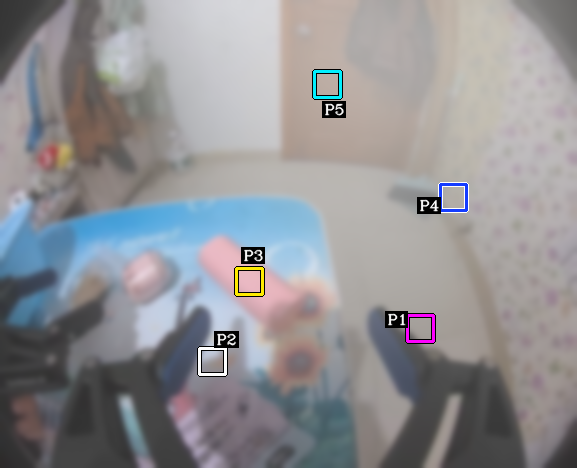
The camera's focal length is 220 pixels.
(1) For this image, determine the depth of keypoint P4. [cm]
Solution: ~97.3 cm
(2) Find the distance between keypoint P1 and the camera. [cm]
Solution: ~68.5 cm
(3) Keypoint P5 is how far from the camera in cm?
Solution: ~102.5 cm
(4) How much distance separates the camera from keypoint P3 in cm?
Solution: ~15.2 cm
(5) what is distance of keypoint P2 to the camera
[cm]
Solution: ~13.4 cm
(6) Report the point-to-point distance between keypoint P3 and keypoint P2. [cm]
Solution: ~6.5 cm
